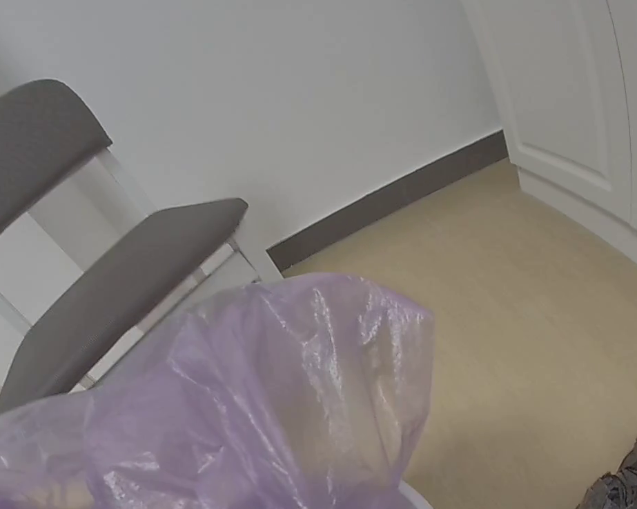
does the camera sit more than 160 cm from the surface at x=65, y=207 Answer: no
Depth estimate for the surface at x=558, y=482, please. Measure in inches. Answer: 14.7 in
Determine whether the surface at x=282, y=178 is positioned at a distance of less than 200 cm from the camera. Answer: yes
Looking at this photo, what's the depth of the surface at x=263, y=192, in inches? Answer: 41.9 in
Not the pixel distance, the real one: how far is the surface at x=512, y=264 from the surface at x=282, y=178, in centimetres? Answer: 64.0 cm
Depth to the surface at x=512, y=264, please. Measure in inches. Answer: 29.7 in
